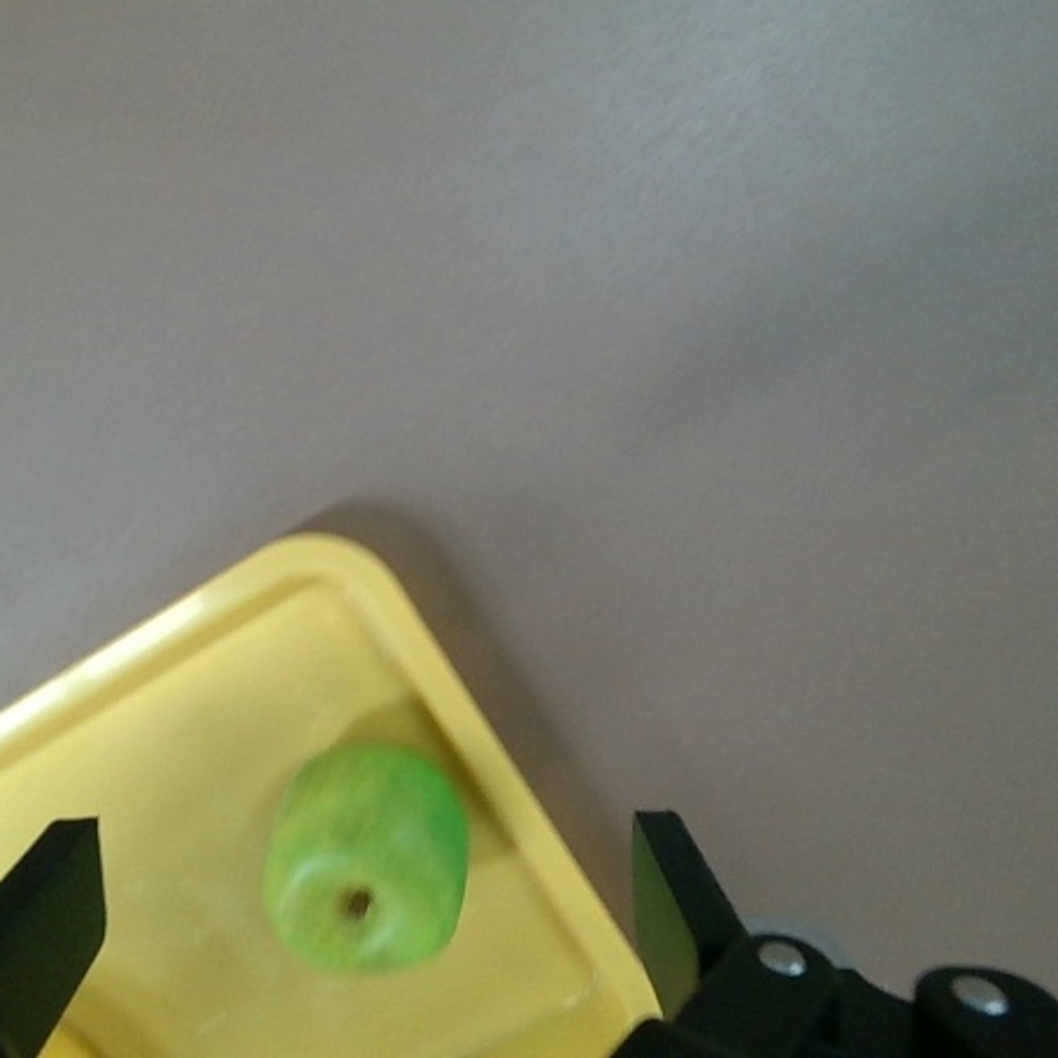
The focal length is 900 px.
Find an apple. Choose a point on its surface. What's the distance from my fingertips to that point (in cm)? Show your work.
Where the fingertips would meet: pixel (369, 831), depth ≈ 16.4 cm
Apple: pixel (363, 859), depth ≈ 31.2 cm
Forward = object depth − fingertip depth = 31.2 − 16.4 = 14.8 cm
Right of the fingertips ≈ -1.2 cm
Down from the fingertips ≈ 6.4 cm
Total distance = √(forward² + right² + down²) = √(14.8² + (-1.2)² + 6.4²) = 16.2 cm
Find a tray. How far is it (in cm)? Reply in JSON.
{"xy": [122, 805], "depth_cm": 37.9}
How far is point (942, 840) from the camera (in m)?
0.365
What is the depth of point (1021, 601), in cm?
34.4
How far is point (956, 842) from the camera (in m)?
0.365
